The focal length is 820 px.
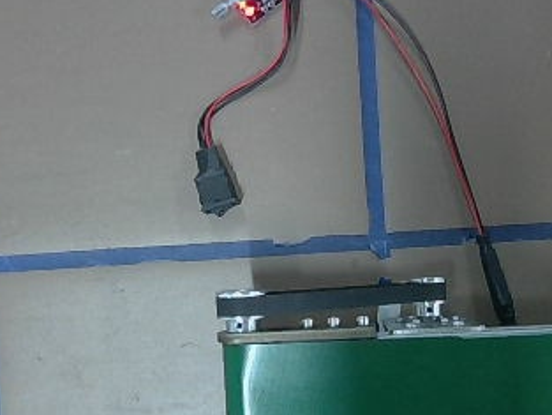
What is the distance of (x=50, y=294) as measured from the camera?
19.36 inches

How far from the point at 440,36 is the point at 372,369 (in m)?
0.20

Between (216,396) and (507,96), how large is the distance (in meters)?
0.24

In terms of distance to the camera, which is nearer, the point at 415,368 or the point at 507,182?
the point at 415,368

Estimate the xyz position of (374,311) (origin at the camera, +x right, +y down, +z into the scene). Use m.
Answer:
(0.052, 0.055, 0.427)

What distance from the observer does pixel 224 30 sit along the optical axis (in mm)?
488

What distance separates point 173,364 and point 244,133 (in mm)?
143

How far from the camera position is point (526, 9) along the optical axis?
477mm

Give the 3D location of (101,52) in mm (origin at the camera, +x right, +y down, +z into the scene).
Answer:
(-101, -89, 493)

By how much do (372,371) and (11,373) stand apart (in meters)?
0.23

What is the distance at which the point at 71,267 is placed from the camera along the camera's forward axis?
1.612 ft

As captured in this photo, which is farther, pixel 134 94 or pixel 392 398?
pixel 134 94

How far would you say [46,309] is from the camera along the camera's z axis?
1.613ft

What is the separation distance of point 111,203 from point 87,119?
0.167ft

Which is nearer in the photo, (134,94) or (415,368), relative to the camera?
(415,368)

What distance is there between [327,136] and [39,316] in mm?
202

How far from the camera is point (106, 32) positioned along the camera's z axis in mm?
493

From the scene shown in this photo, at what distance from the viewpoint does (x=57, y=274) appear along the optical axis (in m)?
0.49

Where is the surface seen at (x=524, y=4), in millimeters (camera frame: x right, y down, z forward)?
(142, -116, 477)

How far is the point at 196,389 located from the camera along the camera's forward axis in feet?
1.59

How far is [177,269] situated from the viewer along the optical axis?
48.7 cm
